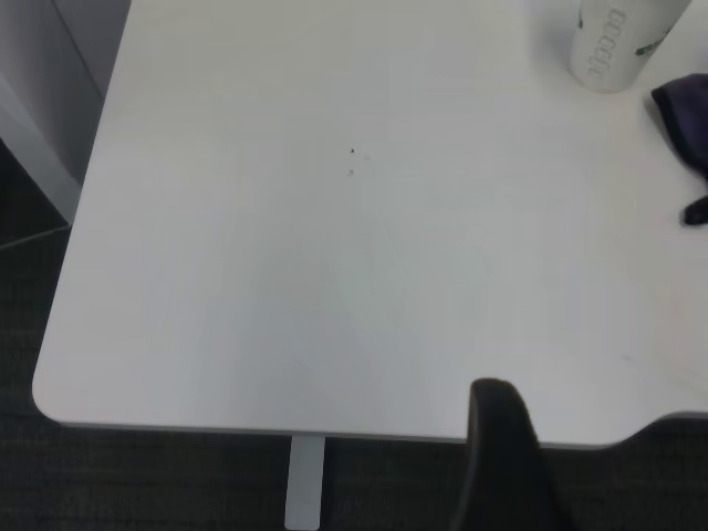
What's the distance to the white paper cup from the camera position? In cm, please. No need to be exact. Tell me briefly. About 55 cm.
